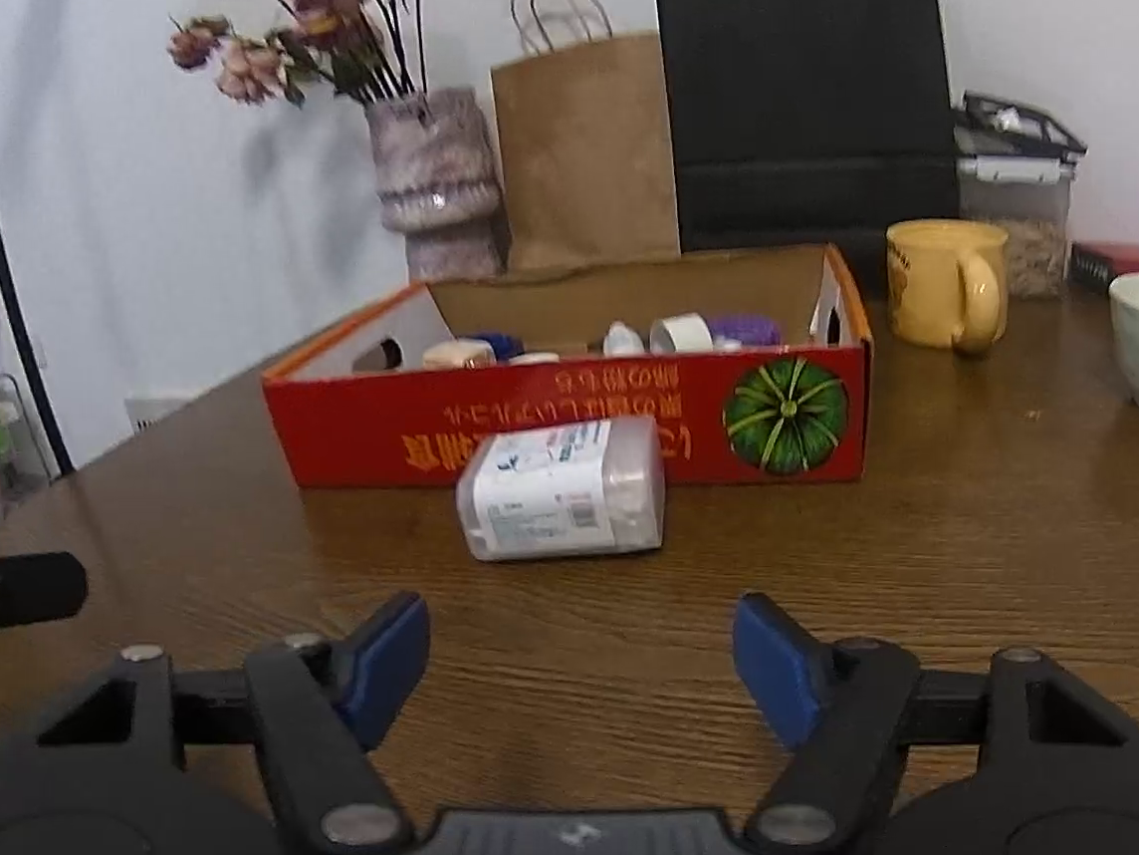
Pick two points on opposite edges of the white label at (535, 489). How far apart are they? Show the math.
Real size ~ 5.5 cm
Edges: (472, 494), (603, 485)
Size in pixels = sqrt((603 - 472)**2 + (494 - 485)**2) = 131 px
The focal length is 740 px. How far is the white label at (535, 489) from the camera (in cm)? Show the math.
Distance = focal length * real size / size in pixels = 740 * 5.5 / 131 = 31.1 cm
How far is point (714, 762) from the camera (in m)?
0.204
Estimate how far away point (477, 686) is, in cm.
25.2
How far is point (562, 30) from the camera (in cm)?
71.4
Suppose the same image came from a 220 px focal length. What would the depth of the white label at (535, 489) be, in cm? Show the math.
Distance = focal length * real size / size in pixels = 220 * 5.5 / 131 = 9.2 cm
